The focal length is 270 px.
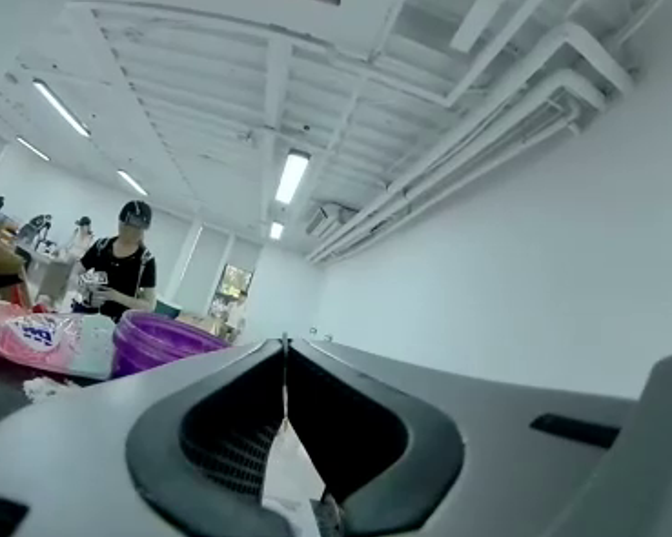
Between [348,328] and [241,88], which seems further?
[348,328]

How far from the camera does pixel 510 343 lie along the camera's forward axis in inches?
56.13

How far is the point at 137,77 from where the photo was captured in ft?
5.778

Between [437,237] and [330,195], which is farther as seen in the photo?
[330,195]

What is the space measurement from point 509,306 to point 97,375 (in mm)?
1777

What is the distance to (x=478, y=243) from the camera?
6.151 feet

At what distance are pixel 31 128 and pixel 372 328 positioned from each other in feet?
19.074

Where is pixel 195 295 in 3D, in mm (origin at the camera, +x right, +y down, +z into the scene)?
(-2504, 580, 4639)

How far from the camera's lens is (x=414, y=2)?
0.980 meters

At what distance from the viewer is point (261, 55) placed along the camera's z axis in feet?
4.855

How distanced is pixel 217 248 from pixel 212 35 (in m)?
3.946

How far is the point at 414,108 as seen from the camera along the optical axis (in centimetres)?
175.3

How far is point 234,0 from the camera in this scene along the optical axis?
87.6cm

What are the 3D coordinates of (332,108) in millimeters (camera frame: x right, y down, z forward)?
(10, -1252, 1936)

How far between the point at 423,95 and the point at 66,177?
17.536 feet

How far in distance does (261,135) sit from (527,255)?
2.382m

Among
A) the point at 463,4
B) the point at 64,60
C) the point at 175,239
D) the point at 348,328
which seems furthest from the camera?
the point at 175,239

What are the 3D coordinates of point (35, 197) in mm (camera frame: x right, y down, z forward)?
(-4770, -876, 2710)

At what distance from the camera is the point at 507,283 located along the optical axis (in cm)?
156.1

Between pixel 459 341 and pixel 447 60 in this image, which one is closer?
pixel 447 60

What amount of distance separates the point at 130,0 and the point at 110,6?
0.191m

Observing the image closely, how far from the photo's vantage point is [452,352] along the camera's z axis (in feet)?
6.028

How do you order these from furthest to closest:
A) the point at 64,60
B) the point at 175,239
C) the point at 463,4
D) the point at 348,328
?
the point at 175,239 > the point at 348,328 > the point at 64,60 > the point at 463,4
